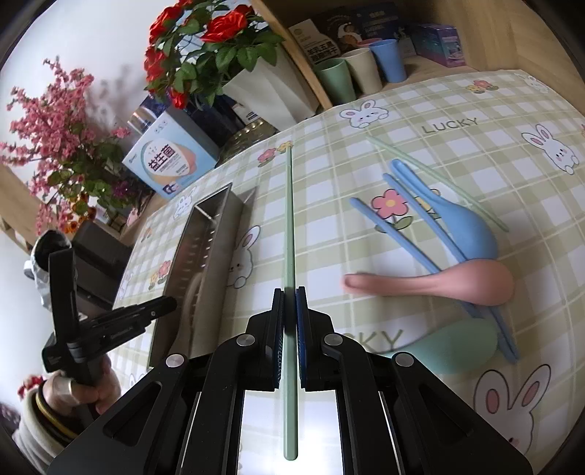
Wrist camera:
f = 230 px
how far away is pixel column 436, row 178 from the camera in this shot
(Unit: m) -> 0.192 metres
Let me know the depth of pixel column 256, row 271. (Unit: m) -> 0.259 metres
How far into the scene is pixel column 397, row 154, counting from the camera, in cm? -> 23.6 centimetres
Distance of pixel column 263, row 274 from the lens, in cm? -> 25.2 centimetres
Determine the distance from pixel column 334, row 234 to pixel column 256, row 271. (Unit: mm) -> 99 millimetres
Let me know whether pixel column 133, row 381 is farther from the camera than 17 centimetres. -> Yep
